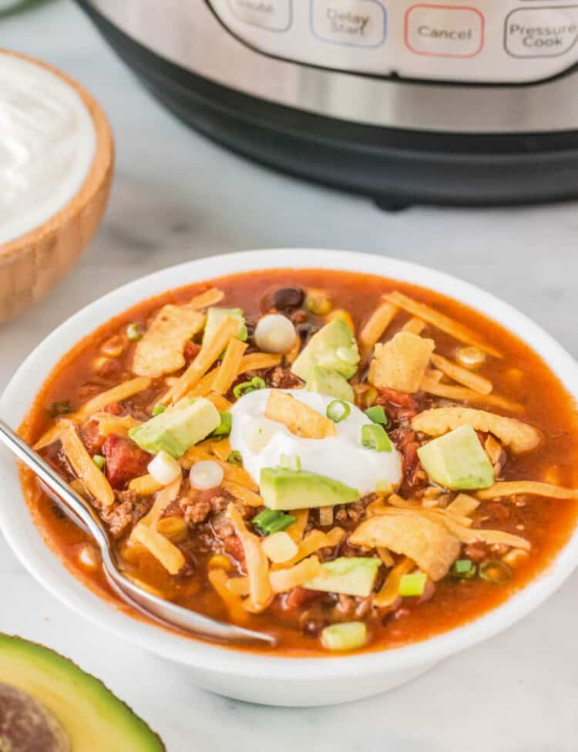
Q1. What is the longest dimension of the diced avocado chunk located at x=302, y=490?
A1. 2.6 centimetres

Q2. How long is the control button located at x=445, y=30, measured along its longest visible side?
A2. 2.4 centimetres

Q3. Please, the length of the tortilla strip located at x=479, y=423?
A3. 3.5 centimetres

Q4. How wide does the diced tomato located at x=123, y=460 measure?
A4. 1.3 centimetres

